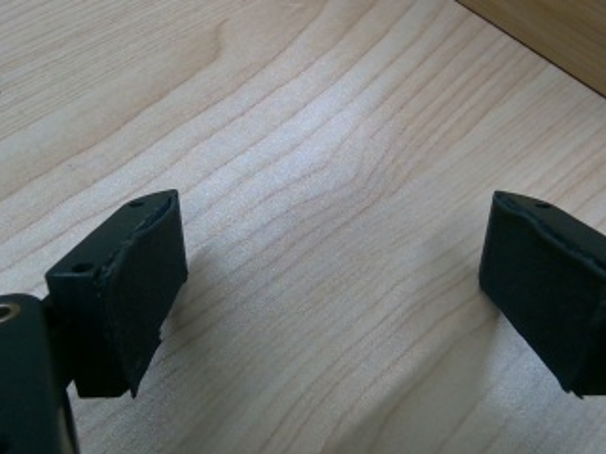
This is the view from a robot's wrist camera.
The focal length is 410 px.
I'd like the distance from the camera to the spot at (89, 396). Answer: Approximately 0.07 m.
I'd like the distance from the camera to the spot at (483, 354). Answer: Approximately 0.09 m.
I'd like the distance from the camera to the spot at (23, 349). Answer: Approximately 0.06 m.
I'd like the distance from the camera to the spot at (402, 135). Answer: Approximately 0.12 m.
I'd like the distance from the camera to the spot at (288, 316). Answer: Approximately 0.10 m.
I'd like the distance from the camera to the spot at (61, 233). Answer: Approximately 0.10 m.
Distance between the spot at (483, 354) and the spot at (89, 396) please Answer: Approximately 0.08 m.
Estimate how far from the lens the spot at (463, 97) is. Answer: Approximately 0.13 m.
